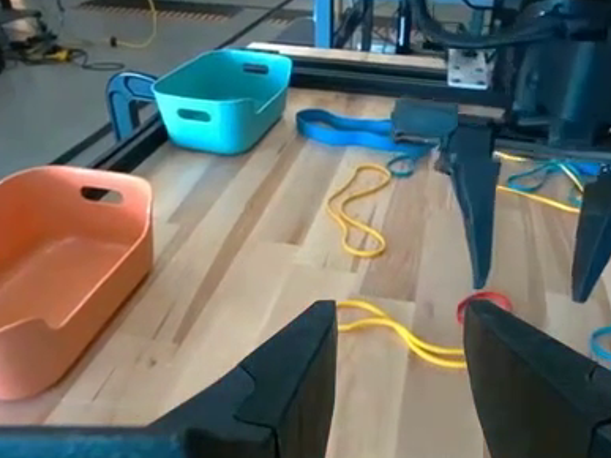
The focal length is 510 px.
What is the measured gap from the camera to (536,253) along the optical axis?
0.375 metres

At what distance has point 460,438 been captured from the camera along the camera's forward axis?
0.830 ft

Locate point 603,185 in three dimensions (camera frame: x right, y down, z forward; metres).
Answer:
(0.166, -0.024, 0.268)

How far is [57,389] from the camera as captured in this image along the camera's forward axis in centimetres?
29.2

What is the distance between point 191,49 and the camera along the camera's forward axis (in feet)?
12.044

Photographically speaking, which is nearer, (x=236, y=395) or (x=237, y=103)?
(x=236, y=395)

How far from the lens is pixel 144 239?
343mm

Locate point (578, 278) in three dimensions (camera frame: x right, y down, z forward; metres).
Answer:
(0.154, 0.028, 0.272)

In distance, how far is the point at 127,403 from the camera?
0.925 ft

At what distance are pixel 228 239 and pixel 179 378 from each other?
13.3 cm

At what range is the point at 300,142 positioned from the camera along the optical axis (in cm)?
53.8

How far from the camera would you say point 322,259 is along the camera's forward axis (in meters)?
0.378

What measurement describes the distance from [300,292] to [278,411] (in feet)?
0.948

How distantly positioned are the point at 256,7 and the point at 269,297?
4.811m

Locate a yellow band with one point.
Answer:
[403,335]

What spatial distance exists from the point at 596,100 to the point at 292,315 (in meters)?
0.213

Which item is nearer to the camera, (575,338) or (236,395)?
(236,395)

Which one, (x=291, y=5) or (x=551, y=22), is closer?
(x=551, y=22)
